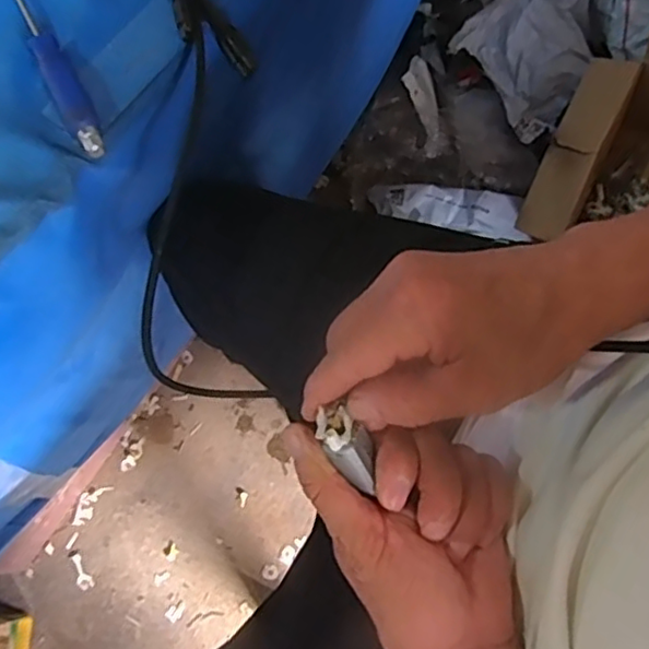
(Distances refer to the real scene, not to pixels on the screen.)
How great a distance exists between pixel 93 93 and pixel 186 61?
62 millimetres

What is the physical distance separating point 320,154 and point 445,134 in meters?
0.309

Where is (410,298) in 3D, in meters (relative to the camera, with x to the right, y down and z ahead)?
(0.033, -0.011, 0.257)

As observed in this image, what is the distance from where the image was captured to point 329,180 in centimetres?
107.3

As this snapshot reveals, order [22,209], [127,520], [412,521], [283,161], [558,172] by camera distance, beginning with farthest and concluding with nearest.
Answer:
[127,520] > [558,172] > [283,161] > [22,209] > [412,521]

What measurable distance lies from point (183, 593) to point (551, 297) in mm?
796

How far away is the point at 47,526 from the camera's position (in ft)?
2.961

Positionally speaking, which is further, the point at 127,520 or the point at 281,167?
the point at 127,520

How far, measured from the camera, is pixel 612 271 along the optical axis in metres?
0.275

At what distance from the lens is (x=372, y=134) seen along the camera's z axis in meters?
1.025

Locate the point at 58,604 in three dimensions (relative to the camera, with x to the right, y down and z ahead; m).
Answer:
(-0.347, 0.360, 0.906)

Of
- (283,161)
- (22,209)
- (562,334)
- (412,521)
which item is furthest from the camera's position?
(283,161)

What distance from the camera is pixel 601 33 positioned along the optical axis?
0.909 metres

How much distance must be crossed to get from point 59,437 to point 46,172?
0.331 m

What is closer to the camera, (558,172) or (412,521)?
(412,521)

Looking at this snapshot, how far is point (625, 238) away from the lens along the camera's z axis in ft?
0.932

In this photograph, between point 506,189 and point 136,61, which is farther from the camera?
point 506,189

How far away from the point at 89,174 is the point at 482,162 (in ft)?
2.411

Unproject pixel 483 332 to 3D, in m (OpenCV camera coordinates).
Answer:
(0.061, 0.002, 0.259)

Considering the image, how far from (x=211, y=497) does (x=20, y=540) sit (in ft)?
0.805

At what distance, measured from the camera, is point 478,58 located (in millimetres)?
952

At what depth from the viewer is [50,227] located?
0.387m

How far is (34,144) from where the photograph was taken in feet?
1.233
